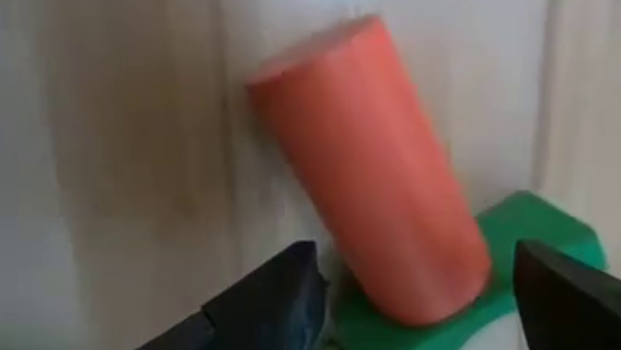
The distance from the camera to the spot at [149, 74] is 11.6 cm.
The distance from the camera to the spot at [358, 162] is 9.7 cm.
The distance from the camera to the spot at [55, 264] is 12.3 cm.
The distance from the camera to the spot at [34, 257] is 12.2 cm.
